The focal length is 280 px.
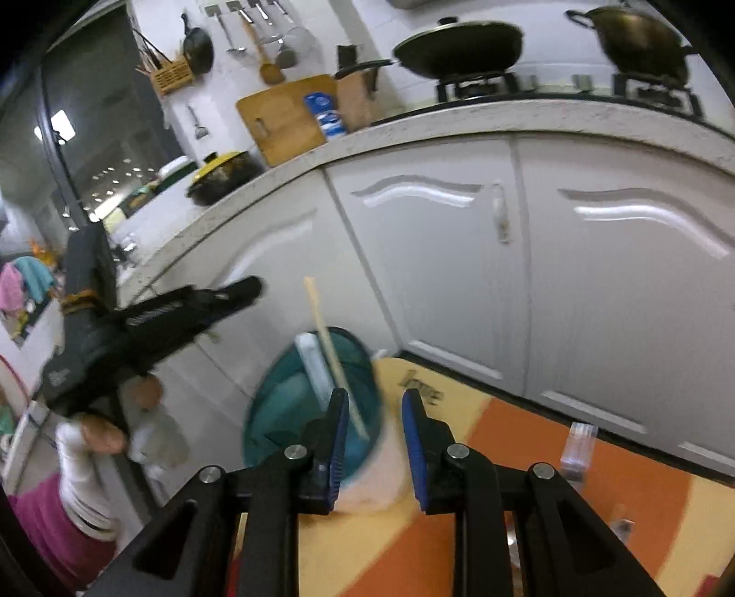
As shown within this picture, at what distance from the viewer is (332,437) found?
0.091 metres

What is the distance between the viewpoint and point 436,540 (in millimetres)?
190

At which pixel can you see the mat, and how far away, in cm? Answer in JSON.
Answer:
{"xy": [505, 442], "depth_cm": 23.5}

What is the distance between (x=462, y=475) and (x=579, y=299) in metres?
0.475

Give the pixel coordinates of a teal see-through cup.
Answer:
[294, 408]

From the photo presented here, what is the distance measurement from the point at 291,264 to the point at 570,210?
57.4cm

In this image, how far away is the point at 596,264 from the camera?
0.328 metres

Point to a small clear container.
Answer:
[579,445]

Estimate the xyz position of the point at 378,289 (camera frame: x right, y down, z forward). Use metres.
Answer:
(0.026, -0.110, 0.846)

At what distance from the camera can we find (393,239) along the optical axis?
641 millimetres

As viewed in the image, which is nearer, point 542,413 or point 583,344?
point 583,344

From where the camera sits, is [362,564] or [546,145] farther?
[546,145]

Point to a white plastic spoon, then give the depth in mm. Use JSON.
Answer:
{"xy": [314, 368], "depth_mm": 221}

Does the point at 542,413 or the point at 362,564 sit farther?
the point at 542,413

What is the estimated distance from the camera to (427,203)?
0.494 meters

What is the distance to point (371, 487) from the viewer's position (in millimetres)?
176

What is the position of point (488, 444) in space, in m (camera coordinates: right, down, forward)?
(0.114, 0.114, 0.241)

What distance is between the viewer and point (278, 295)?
24.82 inches

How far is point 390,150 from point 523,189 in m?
0.251

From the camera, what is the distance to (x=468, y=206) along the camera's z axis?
438mm

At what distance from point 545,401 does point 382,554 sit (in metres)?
0.631
